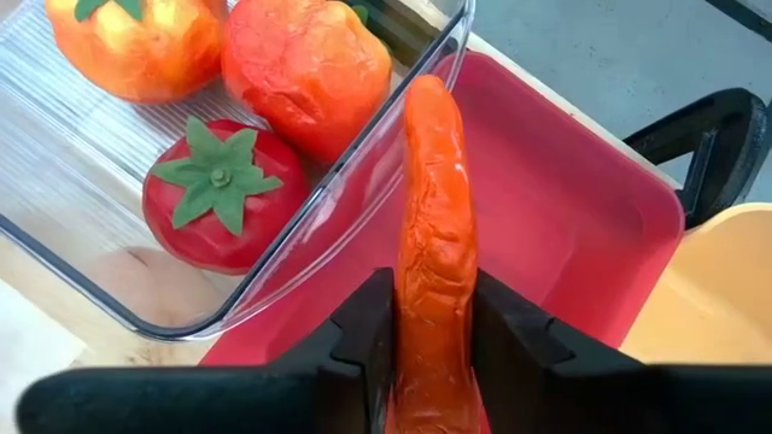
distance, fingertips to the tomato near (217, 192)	9 cm
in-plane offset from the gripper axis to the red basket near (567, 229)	right 9 cm / down 3 cm
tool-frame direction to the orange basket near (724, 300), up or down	down
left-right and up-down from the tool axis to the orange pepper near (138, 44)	left 12 cm / up 7 cm
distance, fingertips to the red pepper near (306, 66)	10 cm
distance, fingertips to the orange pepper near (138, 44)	16 cm
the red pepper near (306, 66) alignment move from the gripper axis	left 4 cm / up 6 cm
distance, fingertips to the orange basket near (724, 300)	21 cm
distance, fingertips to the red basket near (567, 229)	15 cm
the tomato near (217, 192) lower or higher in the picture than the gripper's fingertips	higher
